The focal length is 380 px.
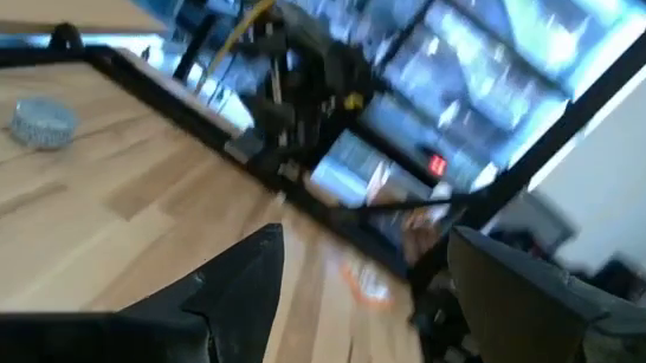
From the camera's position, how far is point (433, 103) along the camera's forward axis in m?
2.184

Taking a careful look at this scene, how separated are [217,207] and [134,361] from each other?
0.538 metres

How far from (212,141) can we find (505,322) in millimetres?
655

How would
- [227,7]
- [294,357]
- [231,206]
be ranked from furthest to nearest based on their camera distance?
[227,7], [231,206], [294,357]

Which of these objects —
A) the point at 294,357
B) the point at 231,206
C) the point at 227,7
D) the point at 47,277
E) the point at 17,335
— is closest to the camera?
the point at 17,335

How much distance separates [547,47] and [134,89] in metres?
2.246

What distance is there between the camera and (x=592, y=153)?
2.126 m

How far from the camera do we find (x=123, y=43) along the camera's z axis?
32.49 inches

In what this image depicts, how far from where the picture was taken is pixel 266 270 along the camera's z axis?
8.6 centimetres

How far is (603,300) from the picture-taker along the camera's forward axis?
0.208 ft

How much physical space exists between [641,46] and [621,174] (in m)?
1.948

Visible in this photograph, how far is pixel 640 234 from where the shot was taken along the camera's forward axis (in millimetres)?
2161

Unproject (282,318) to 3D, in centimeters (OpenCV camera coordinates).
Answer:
(-4.9, 16.5, 46.5)

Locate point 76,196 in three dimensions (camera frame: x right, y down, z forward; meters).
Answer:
(-0.268, 0.017, 0.413)

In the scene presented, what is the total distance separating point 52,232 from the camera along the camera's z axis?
36.2 cm

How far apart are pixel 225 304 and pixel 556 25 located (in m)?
2.575

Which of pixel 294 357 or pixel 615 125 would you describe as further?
pixel 615 125

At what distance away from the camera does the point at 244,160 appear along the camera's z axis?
69.2 cm

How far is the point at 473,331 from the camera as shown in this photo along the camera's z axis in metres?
0.091

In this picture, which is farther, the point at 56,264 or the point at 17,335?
the point at 56,264

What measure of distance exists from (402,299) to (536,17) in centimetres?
205.5

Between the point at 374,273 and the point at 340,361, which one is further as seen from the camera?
the point at 374,273

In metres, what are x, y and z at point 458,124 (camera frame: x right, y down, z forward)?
(0.792, -0.332, 2.230)
